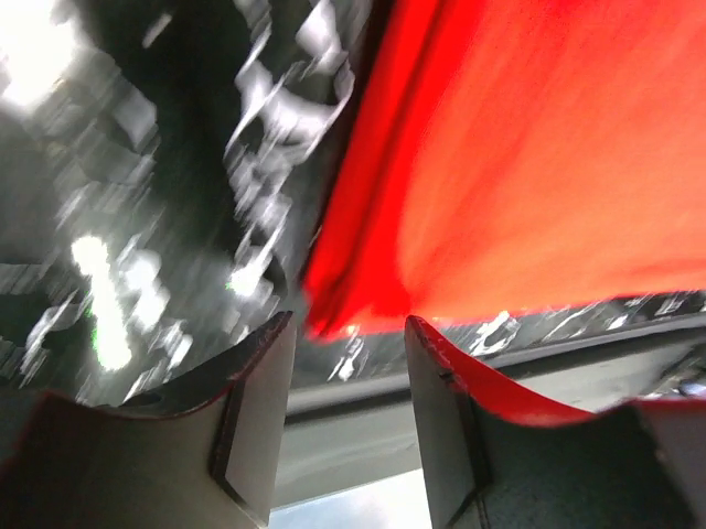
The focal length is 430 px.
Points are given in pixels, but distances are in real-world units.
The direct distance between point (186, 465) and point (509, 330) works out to 21 centimeters.
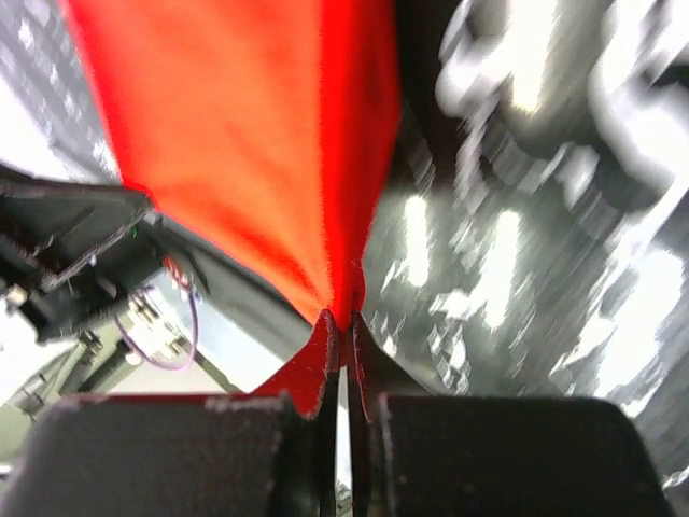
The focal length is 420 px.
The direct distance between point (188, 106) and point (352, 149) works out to 12 centimeters.
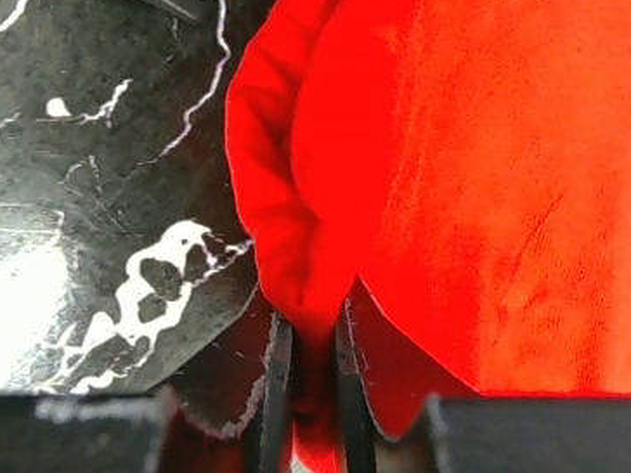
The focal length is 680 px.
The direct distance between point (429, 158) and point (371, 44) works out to 5 centimeters.
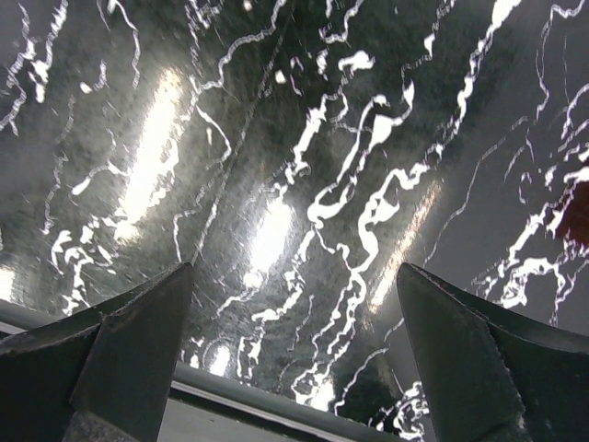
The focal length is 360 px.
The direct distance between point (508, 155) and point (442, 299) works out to 21 centimeters.
